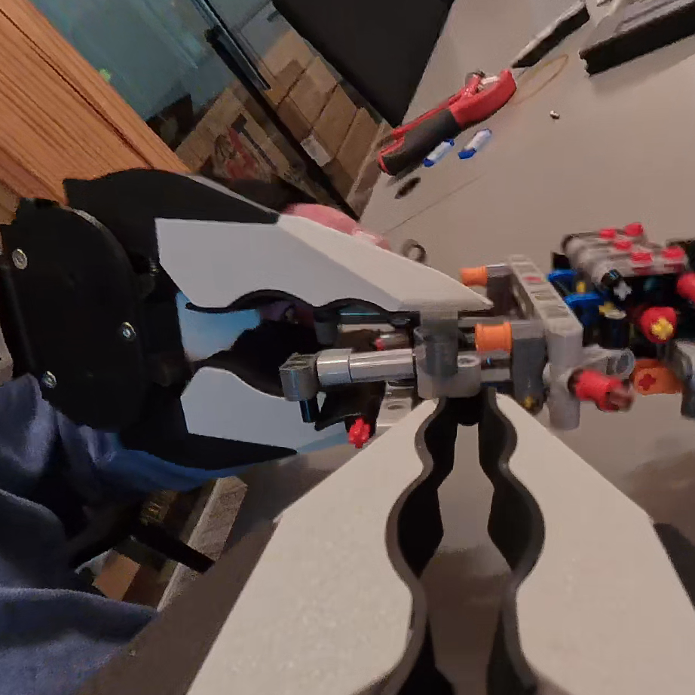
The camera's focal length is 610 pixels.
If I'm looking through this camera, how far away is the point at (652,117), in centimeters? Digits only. 44.0
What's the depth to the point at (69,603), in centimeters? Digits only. 31.9
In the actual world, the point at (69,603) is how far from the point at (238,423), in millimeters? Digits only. 185
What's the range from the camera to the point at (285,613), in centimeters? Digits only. 7.6
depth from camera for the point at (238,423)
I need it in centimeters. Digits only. 20.7
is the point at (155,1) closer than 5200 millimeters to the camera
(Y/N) Y
